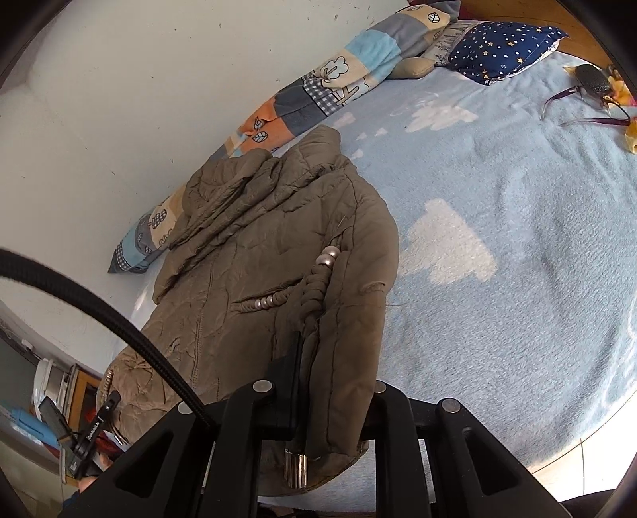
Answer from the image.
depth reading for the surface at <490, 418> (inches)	4.2
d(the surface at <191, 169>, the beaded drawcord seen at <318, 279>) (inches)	54.5
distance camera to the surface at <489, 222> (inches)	6.7
